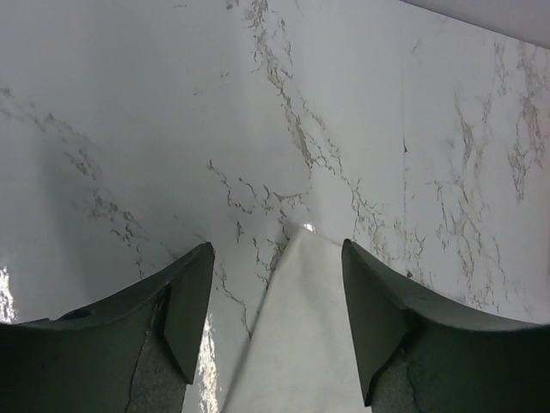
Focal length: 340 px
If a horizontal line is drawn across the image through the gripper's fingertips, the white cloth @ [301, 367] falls below it.
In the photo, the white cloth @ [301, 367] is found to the right of the gripper.
